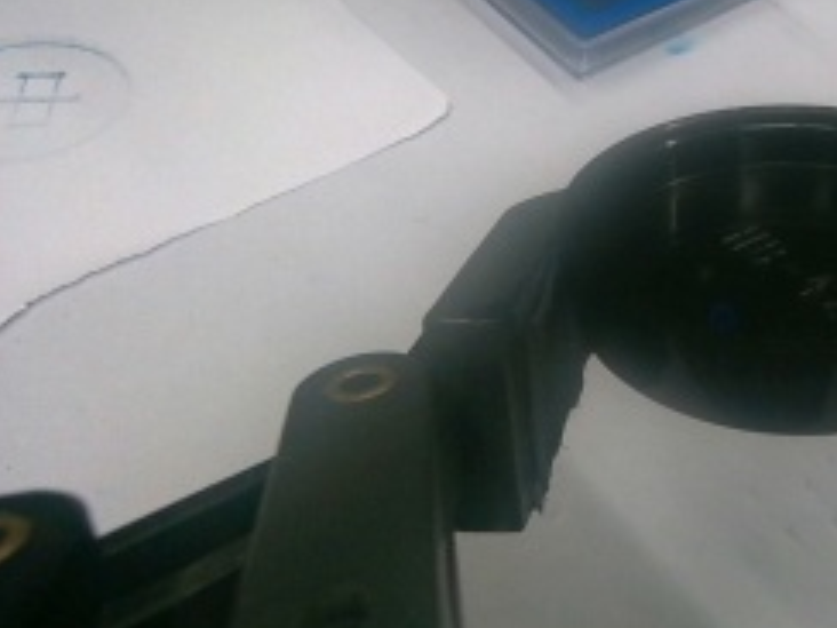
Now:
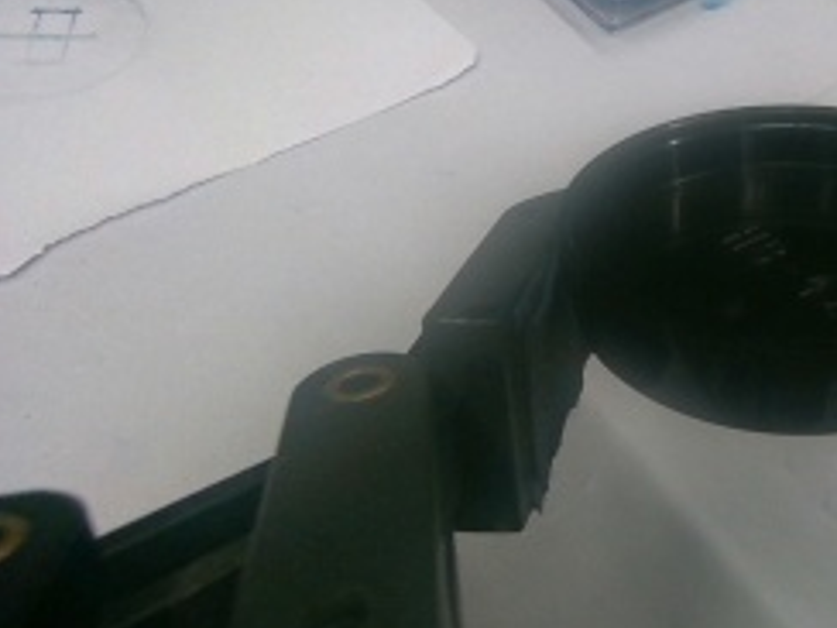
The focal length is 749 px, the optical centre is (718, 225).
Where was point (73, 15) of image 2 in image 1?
[58, 79]
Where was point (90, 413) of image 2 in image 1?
[69, 463]
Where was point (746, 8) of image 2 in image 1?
[710, 52]
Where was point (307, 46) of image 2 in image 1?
[284, 101]
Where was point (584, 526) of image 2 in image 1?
[554, 558]
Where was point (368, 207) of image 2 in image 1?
[343, 254]
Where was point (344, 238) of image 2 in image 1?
[320, 285]
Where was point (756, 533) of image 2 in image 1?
[722, 560]
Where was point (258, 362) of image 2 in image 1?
[236, 407]
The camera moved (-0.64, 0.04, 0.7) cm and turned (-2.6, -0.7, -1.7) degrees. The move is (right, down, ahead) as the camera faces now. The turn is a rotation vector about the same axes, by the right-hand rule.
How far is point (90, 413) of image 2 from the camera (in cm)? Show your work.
Match in image 1: (69, 463)
Lens distortion: small
Without the rotation = (69, 463) rotated by (2.6, 0.7, 1.7) degrees = (87, 405)
Parallax in y = 405 − 413 = -8 px, too small to triangulate
Depth ≈ 12.4 cm
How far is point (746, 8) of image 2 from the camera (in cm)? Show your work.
Match in image 1: (710, 52)
Lens distortion: small
Without the rotation = (710, 52) rotated by (2.6, 0.7, 1.7) degrees = (725, 16)
Parallax in x = 725 − 746 = -21 px
Pixels from centre = 725 − 718 = 7 px
Depth = (focal length × move right − pixels from centre × move ahead) ÷ parallax = (749 × (-0.64) − 7 × 0.7) ÷ (-21) = (-479.36 − 4.9) ÷ (-21) = -484.26 ÷ (-21) = 23.1 cm
